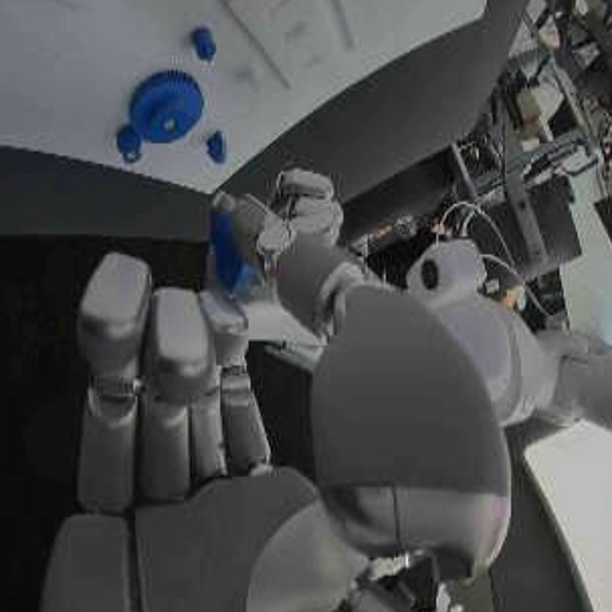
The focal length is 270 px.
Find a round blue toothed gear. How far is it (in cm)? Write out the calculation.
Location: (164, 108)
Endpoints: (166, 71), (166, 142)
Apparent span = 142 − 71 = 71 px
Actual span ≈ 4.8 cm
Depth = focal length × actual span ÷ apparent span = 270 × 4.8 ÷ 71 = 18.3 cm
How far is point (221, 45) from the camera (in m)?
0.162
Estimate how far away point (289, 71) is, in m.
0.207
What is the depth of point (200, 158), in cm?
28.3
